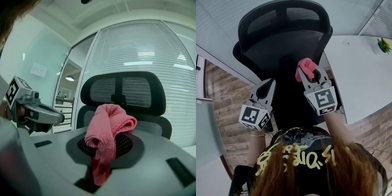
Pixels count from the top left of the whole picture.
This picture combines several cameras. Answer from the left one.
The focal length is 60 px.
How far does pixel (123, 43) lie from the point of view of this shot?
Approximately 44.0 cm
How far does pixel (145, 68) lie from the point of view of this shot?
Approximately 31.1 cm
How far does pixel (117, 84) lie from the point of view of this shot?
Approximately 25.1 cm
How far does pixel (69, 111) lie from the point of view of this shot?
Approximately 180.8 cm
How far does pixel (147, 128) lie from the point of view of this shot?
Approximately 19.1 cm
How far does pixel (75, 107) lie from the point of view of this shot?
Approximately 60.5 cm
